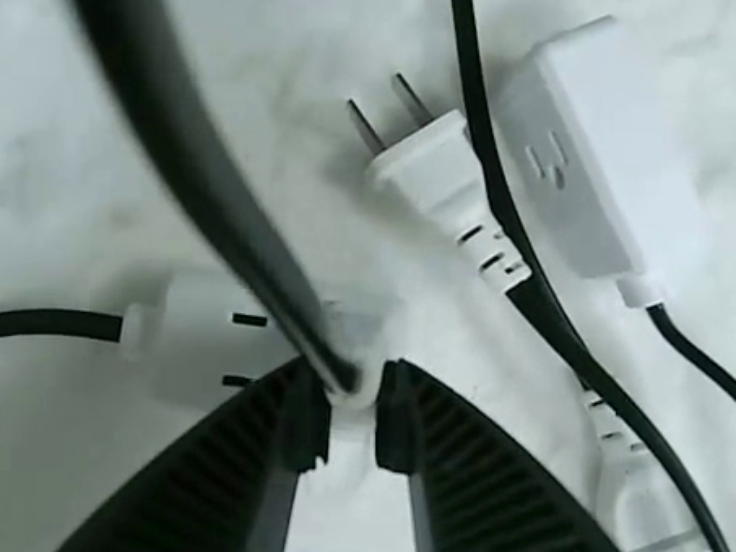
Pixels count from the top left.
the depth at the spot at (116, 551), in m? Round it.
0.09 m
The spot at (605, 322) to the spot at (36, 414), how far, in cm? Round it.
12 cm
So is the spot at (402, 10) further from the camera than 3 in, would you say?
yes
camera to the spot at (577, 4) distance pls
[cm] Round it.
17 cm
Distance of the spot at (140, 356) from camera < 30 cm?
yes
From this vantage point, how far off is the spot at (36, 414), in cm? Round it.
15 cm
